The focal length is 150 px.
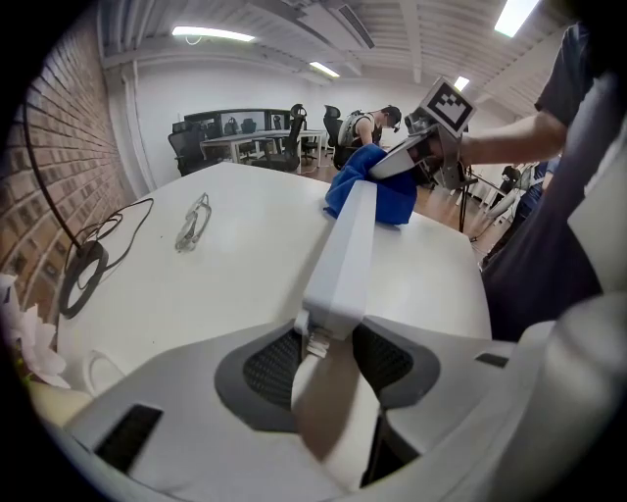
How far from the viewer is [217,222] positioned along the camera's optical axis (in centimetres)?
19.3

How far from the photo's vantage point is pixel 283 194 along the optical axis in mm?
268

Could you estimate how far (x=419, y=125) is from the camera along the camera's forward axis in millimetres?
152

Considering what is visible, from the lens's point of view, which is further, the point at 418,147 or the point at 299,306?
the point at 418,147

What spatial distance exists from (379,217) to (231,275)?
0.687ft

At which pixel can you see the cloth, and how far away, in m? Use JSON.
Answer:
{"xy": [390, 205], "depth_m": 0.211}

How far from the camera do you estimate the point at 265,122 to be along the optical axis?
314.0 centimetres

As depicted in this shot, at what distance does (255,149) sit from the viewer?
111.41 inches

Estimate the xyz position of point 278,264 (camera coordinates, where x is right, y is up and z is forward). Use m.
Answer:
(-0.049, -0.021, 0.149)

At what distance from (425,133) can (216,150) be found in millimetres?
3161

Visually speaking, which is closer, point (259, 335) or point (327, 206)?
point (259, 335)

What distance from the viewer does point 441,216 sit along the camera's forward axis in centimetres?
215.0

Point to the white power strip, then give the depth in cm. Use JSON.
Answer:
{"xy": [342, 250], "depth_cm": 9.9}

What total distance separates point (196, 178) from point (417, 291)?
1.916 ft

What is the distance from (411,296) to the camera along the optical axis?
132 millimetres

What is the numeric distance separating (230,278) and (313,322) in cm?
9.7

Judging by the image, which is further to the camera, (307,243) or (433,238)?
(433,238)

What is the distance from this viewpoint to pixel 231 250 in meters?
0.156

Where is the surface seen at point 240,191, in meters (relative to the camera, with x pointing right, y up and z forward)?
(-0.177, 0.109, 0.271)
